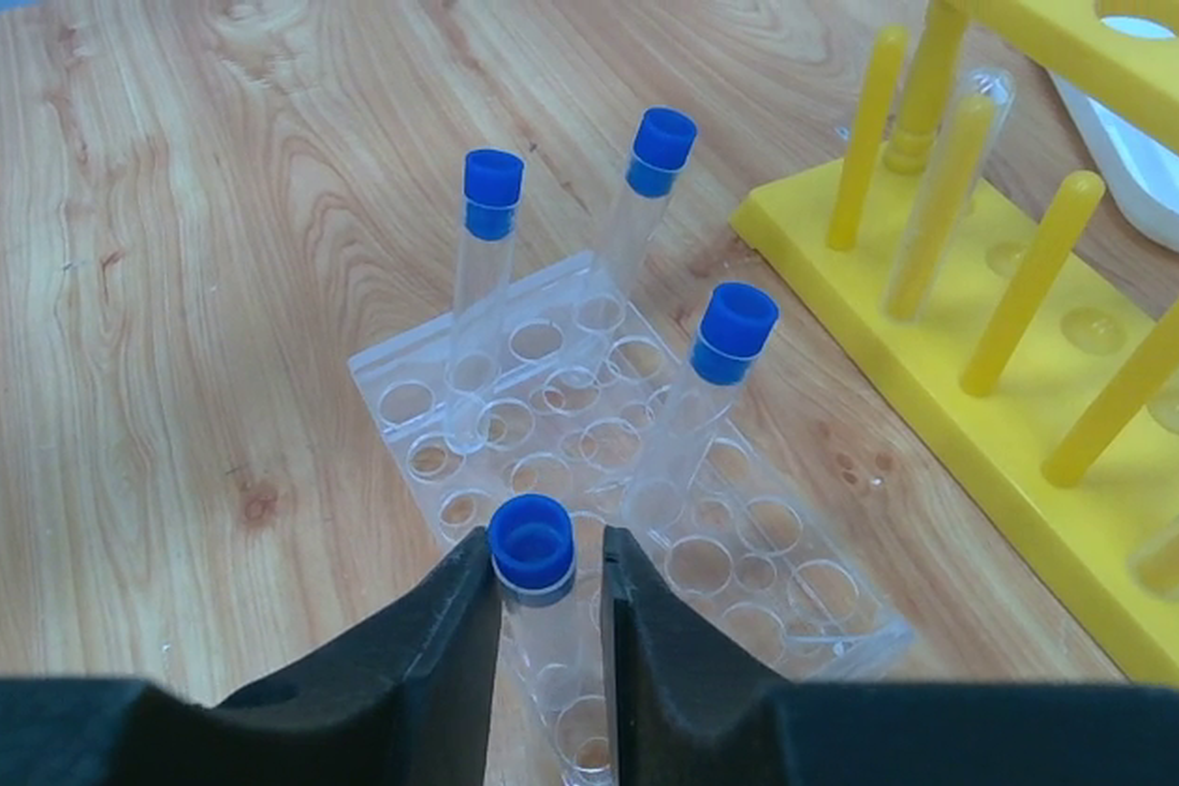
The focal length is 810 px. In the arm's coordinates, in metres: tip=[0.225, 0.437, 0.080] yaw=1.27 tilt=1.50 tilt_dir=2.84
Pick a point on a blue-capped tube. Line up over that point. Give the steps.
Blue-capped tube: at (493, 169)
Where the gripper would land: (566, 656)
Gap right in the picture: about -0.011 m
Gap up in the picture: about 0.073 m
Picture right, in the arm's axes = (cos(yaw), sin(yaw)) = (cos(1.27), sin(1.27)) = (0.296, 0.955)
Picture up, in the arm's axes = (-sin(yaw), cos(yaw)) = (-0.955, 0.296)
Move = gap right * picture right + gap up * picture up = -0.011 * (0.296, 0.955) + 0.073 * (-0.955, 0.296) = (-0.073, 0.011) m
Goal = tip + move = (0.225, 0.437) + (-0.073, 0.011) = (0.152, 0.448) m
Distance to move = sqrt((-0.073)^2 + 0.011^2) = 0.074 m
Lined up to begin with (within 0.02 m)? 0.074 >= 0.02, so no
